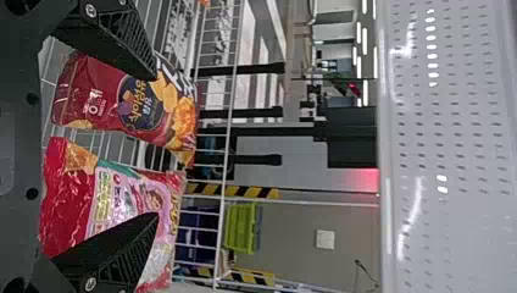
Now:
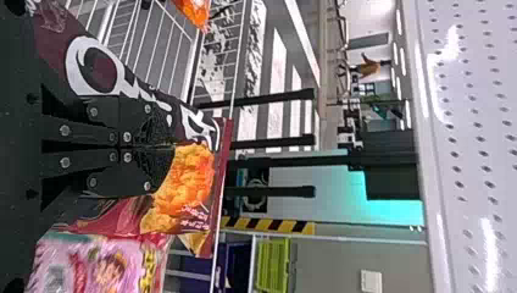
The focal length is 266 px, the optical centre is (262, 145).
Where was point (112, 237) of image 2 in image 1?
[150, 178]
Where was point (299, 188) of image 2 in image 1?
[266, 156]
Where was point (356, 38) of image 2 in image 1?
[323, 13]
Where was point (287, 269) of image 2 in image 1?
[252, 229]
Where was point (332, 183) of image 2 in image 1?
[297, 153]
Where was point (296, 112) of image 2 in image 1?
[262, 85]
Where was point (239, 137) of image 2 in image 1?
[207, 107]
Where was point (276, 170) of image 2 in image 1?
[243, 139]
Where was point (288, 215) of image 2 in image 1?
[254, 182]
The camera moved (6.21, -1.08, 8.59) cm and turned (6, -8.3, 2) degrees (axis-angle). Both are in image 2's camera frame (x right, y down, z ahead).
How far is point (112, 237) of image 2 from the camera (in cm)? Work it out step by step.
Match in image 1: (150, 178)
Lens distortion: small
Without the rotation = (150, 178) rotated by (-6, 8.3, -2) degrees = (193, 208)
Shift in x = 193 - 112 = 81 px
Pixels from centre = 193 - 262 = -69 px
Depth = (focal length * move right - pixels from centre * move ahead) / shift = (266 * 6.21 - (-69) * 8.59) / 81 = (1651.86 - (-592.71)) / 81 = 2244.57 / 81 = 27.7 cm
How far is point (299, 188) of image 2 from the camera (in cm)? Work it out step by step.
Match in image 1: (266, 156)
Lens distortion: small
Without the rotation = (266, 156) rotated by (-6, 8.3, -2) degrees = (306, 184)
Shift in x = 306 - 299 = 7 px, too small to triangulate
Estimated depth: about 155.3 cm
